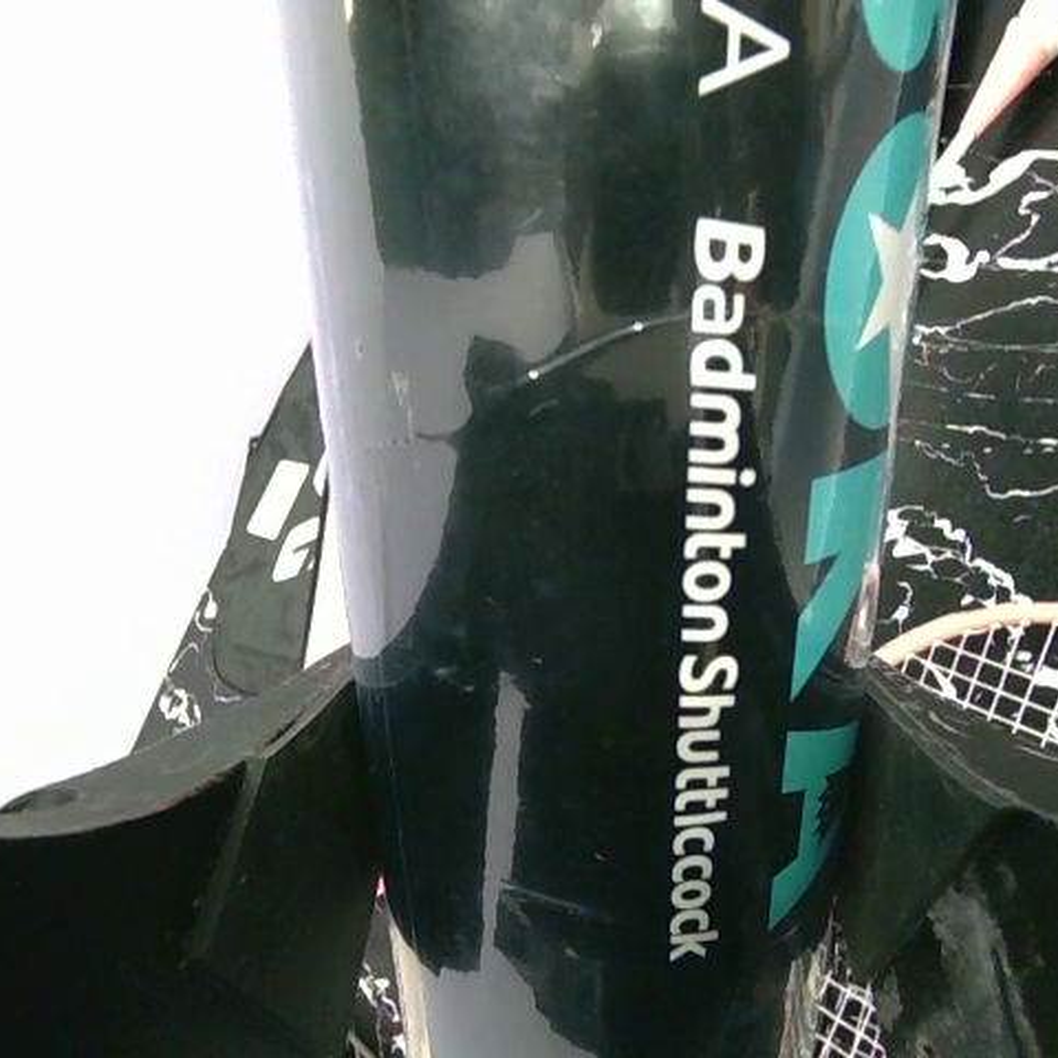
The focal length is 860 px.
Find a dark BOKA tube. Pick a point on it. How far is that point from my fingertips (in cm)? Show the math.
Where the fingertips would meet: at (607, 648), depth ≈ 14.9 cm
Dark BOKA tube: at (611, 232), depth ≈ 7.1 cm
Forward = object depth − fingertip depth = 7.1 − 14.9 = -7.8 cm
Right of the fingertips ≈ 0.1 cm
Down from the fingertips ≈ -4.4 cm
Total distance = √(forward² + right² + down²) = √((-7.8)² + 0.1² + (-4.4)²) = 9.0 cm
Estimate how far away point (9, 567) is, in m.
0.59
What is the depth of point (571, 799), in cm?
9.1
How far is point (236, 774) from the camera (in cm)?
8.4
